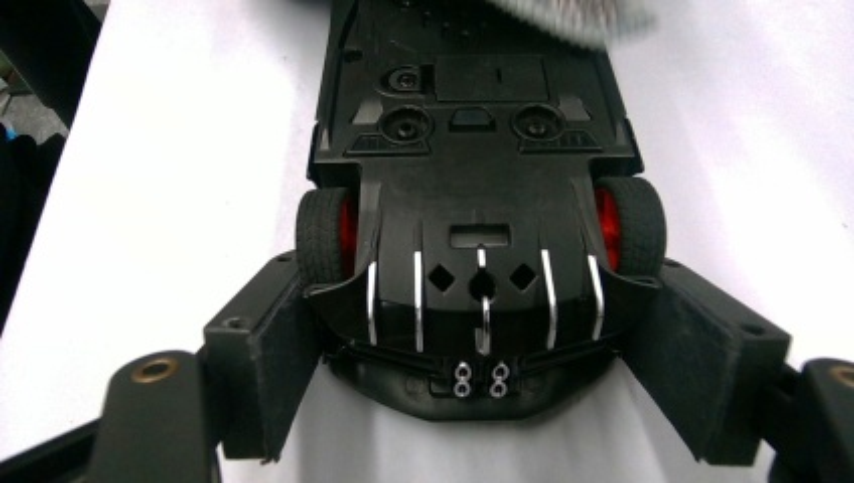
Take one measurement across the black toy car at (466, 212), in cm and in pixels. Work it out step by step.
Physical size ≈ 6.1 cm
Edges: (319, 187), (662, 246)
Apparent size = √((662 - 319)² + (246 - 187)²) = 348 px
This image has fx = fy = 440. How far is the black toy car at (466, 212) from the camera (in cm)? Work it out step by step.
Distance from the camera = focal length · physical size / apparent size = 440 · 6.1 / 348 = 7.7 cm
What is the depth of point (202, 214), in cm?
12.3
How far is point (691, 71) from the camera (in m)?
0.14
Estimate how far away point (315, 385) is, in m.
0.10
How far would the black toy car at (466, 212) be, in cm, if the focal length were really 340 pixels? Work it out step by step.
Distance from the camera = focal length · physical size / apparent size = 340 · 6.1 / 348 = 6.0 cm
